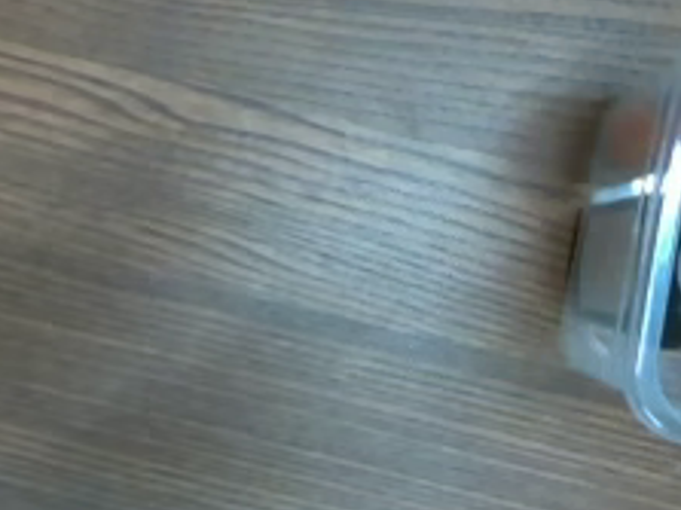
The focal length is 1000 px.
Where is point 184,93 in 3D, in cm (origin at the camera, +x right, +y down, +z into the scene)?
(-5.9, -6.1, 37.0)

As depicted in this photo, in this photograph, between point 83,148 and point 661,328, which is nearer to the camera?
point 661,328

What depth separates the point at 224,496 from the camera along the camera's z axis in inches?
14.64

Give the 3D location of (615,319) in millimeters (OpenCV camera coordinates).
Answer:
(91, 21, 332)

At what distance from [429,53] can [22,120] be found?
15.5 cm

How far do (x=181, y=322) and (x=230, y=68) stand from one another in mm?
96

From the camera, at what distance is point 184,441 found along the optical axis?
1.215ft

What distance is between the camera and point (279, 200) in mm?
375

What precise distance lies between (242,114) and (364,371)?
107mm

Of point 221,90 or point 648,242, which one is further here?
point 221,90

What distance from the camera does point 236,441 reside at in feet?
1.222

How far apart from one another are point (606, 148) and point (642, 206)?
3.73 inches

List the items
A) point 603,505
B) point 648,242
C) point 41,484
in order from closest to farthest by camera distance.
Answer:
point 648,242 < point 41,484 < point 603,505

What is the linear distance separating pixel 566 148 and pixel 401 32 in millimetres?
79

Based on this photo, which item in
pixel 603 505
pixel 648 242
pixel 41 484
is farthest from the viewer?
pixel 603 505

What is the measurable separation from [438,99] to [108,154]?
0.416 ft

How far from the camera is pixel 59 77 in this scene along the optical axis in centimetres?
36.5

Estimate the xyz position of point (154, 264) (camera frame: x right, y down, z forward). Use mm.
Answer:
(-69, 3, 369)

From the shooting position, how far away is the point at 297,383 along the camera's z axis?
0.375 meters

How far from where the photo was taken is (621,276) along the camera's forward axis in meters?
0.329

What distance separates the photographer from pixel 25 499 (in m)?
0.364

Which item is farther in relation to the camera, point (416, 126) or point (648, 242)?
point (416, 126)

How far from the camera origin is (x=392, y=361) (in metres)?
0.380
